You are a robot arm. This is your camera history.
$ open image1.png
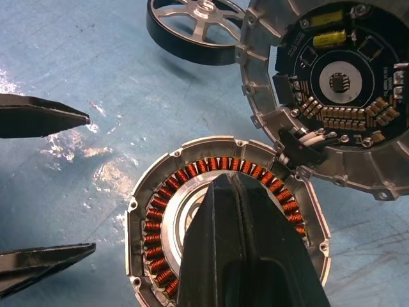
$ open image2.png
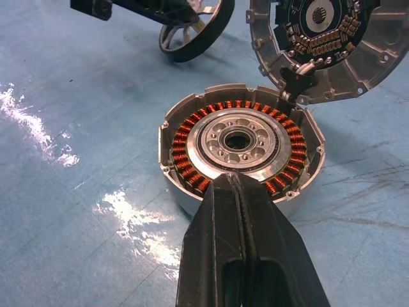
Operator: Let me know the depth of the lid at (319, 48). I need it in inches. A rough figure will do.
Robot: About 5 inches.
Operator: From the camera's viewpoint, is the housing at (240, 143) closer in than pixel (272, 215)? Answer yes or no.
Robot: No.
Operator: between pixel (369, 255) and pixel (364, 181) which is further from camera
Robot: Pixel (364, 181).
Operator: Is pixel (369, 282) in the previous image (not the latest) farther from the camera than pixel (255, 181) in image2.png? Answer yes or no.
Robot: Yes.
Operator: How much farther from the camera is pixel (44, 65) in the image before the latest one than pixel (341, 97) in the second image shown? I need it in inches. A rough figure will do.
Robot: 3 inches.
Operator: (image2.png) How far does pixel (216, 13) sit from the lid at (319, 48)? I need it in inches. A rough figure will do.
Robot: About 4 inches.
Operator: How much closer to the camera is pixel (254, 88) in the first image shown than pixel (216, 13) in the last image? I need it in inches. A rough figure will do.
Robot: 4 inches.
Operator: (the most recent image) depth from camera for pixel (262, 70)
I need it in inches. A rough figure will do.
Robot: About 7 inches.
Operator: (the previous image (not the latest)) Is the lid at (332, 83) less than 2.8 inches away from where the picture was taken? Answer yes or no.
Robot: No.
